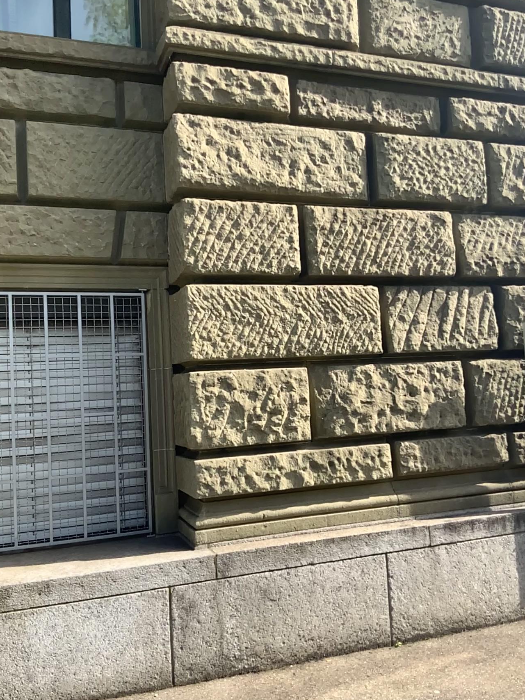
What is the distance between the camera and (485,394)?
441 centimetres

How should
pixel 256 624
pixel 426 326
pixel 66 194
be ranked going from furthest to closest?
pixel 426 326, pixel 66 194, pixel 256 624

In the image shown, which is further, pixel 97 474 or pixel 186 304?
pixel 97 474

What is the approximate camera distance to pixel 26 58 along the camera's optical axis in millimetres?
3907

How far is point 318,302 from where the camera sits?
403cm

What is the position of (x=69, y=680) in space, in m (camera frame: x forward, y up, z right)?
(3.25, -1.63, -0.95)

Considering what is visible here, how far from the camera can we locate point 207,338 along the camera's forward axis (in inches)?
149

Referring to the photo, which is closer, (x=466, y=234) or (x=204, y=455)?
(x=204, y=455)

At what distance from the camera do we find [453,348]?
14.3 feet

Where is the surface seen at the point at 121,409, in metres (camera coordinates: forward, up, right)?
(4.22, -0.38, -0.90)

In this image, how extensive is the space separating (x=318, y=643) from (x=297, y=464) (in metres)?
1.00

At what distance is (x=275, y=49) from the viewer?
161 inches

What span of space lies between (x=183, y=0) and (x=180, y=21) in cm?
13

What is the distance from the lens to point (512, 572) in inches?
165

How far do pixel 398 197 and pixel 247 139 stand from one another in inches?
42.5

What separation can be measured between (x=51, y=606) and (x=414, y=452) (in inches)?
90.4

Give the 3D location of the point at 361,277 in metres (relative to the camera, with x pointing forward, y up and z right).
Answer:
(4.16, 0.46, 0.63)

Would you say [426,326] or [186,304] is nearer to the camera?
[186,304]

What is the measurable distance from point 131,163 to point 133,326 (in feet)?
3.36

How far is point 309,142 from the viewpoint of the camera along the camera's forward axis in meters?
4.16

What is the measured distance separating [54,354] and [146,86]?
1.79 meters

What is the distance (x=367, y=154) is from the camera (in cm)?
429

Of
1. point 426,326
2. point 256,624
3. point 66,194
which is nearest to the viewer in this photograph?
point 256,624
